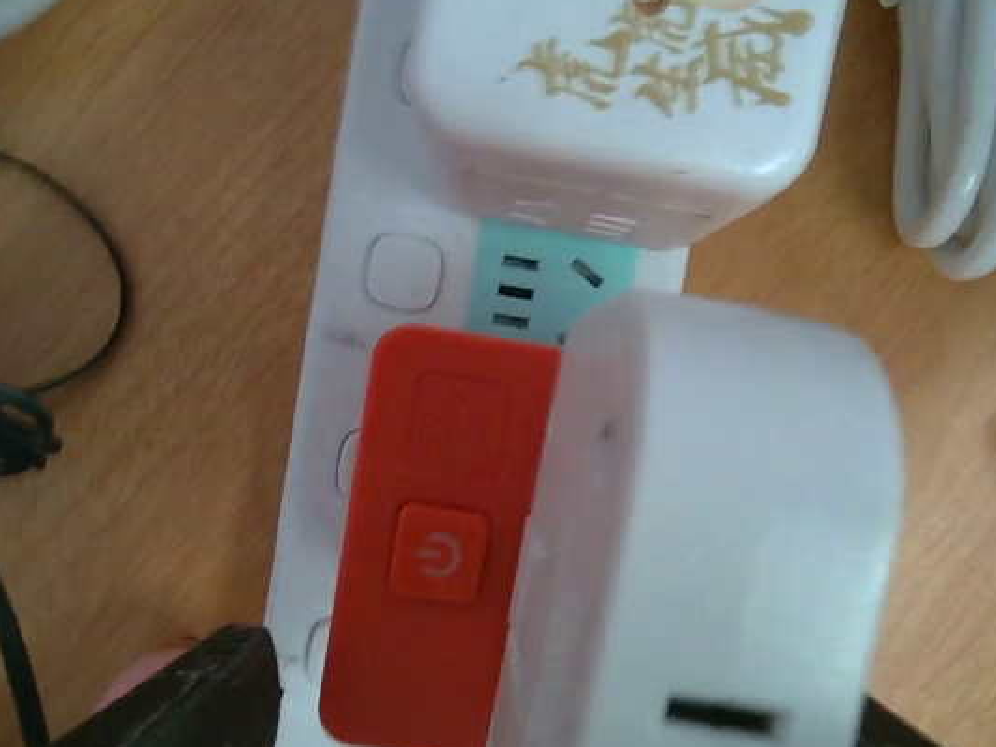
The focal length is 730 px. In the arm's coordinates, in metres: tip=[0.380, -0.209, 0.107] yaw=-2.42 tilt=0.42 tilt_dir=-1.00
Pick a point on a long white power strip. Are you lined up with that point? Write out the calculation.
Long white power strip: at (342, 357)
Spot straight below the gripper: (498, 656)
Error right in the image ≈ -0.030 m
Error up in the image ≈ 0.042 m
Image right, in the arm's axes = (cos(yaw), sin(yaw)) = (cos(-2.42), sin(-2.42)) = (-0.751, -0.661)
Image up, in the arm's axes = (-sin(yaw), cos(yaw)) = (0.661, -0.751)
Move = error right × image right + error up × image up = -0.030 × (-0.751, -0.661) + 0.042 × (0.661, -0.751) = (0.050, -0.012) m
Goal = tip + move = (0.380, -0.209) + (0.050, -0.012) = (0.430, -0.221) m
Length of the move = √(0.050² + (-0.012)²) = 0.051 m
Lined up (within 0.02 m)? 0.051 ≥ 0.02, so no
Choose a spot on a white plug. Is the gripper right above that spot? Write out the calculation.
White plug: at (707, 583)
Spot straight below the gripper: (498, 656)
Error right in the image ≈ 0.010 m
Error up in the image ≈ 0.025 m
Image right, in the arm's axes = (cos(yaw), sin(yaw)) = (cos(-2.42), sin(-2.42)) = (-0.751, -0.661)
Image up, in the arm's axes = (-sin(yaw), cos(yaw)) = (0.661, -0.751)
Move = error right × image right + error up × image up = 0.010 × (-0.751, -0.661) + 0.025 × (0.661, -0.751) = (0.009, -0.025) m
Goal = tip + move = (0.380, -0.209) + (0.009, -0.025) = (0.389, -0.234) m
Length of the move = √(0.009² + (-0.025)²) = 0.027 m
Lined up (within 0.02 m)? 0.027 ≥ 0.02, so no
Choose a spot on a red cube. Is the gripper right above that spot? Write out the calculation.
Red cube: at (436, 546)
Spot straight below the gripper: (498, 656)
Error right in the image ≈ -0.009 m
Error up in the image ≈ 0.016 m
Image right, in the arm's axes = (cos(yaw), sin(yaw)) = (cos(-2.42), sin(-2.42)) = (-0.751, -0.661)
Image up, in the arm's axes = (-sin(yaw), cos(yaw)) = (0.661, -0.751)
Move = error right × image right + error up × image up = -0.009 × (-0.751, -0.661) + 0.016 × (0.661, -0.751) = (0.017, -0.006) m
Goal = tip + move = (0.380, -0.209) + (0.017, -0.006) = (0.397, -0.215) m
Length of the move = √(0.017² + (-0.006)²) = 0.018 m
Lined up (within 0.02 m)? 0.018 < 0.02, so yes
